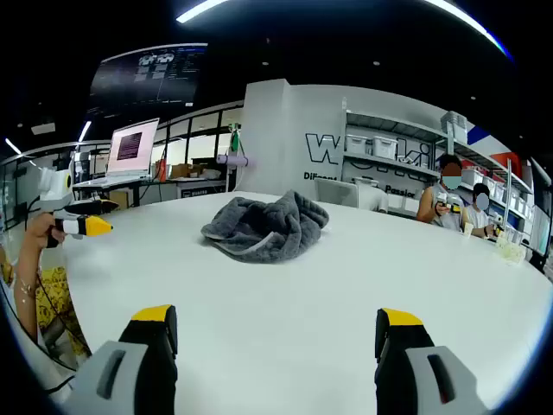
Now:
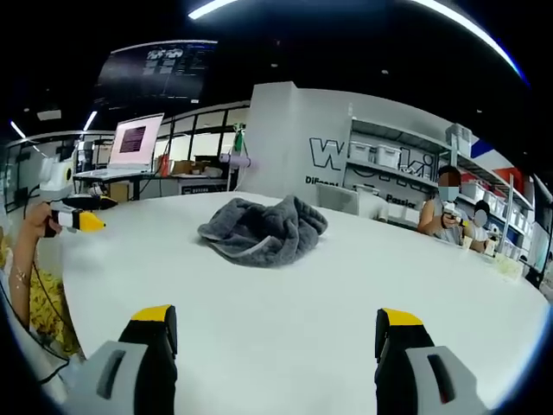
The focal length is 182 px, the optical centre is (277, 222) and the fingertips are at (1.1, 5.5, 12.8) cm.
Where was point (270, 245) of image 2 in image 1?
[273, 241]
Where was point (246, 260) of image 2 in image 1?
[250, 257]
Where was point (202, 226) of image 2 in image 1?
[205, 227]
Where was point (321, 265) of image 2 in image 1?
[325, 258]
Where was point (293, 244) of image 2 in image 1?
[296, 238]
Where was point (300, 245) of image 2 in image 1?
[303, 240]
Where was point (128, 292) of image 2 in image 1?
[134, 296]
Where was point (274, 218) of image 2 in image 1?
[275, 214]
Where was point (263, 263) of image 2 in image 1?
[268, 259]
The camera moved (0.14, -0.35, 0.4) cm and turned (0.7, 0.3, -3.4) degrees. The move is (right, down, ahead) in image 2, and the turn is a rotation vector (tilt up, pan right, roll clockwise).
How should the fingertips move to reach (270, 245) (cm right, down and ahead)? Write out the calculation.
Match in image 1: (273, 241)
Lens distortion: small
With the camera's turn undone = (273, 241) rotated by (-0.7, -0.3, 3.4) degrees = (271, 243)
Shift in y = 243 - 245 = -2 px, too small to triangulate
Depth by eye ≈ 31.7 cm
Right of the camera = (x - centre x) * depth / focal length = (270 - 277) * 31.7 / 182 = -1.2 cm
Down from the camera = (y - centre y) * depth / focal length = (245 - 222) * 31.7 / 182 = 4.0 cm
From the fingertips = (right, down, depth) - fingertips = (-1.2, 4.0, 31.7) - (1.1, 5.5, 12.8) = (-2.3, -1.5, 18.9) cm
Between the fingers? no
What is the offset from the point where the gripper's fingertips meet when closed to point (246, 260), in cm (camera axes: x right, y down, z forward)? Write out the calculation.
Match in image 1: (250, 257)
Lens distortion: small
With the camera's turn undone = (250, 257) rotated by (-0.7, -0.3, 3.4) degrees = (247, 258)
Shift in y = 258 - 260 = -2 px, too small to triangulate
Depth by eye ≈ 29.5 cm
Right of the camera ≈ -5.1 cm
Down from the camera ≈ 6.3 cm
From the fingertips = (right, down, depth) - fingertips = (-5.1, 6.3, 29.5) - (1.1, 5.5, 12.8) = (-6.2, 0.8, 16.7) cm
Between the fingers? no
